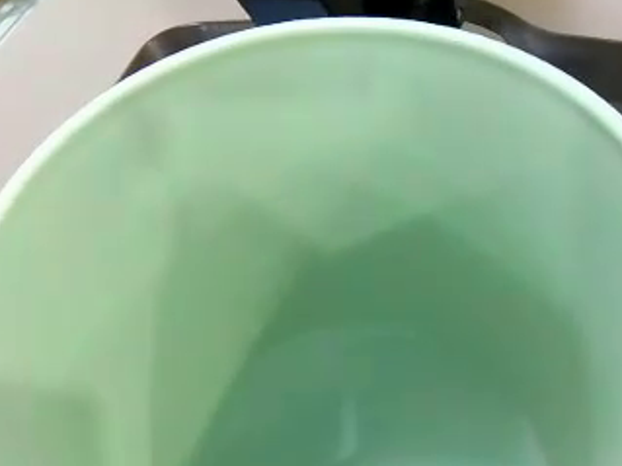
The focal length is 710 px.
camera range gap point (283, 211) over point (28, 426)	38 millimetres
point (303, 275) range from camera	142 millimetres
depth of point (418, 367)	155 millimetres
point (67, 217) z distance from camera	107 millimetres
which nearer point (387, 287) vs point (621, 133)	point (621, 133)
est. distance point (283, 211) to point (418, 367)	50 millimetres
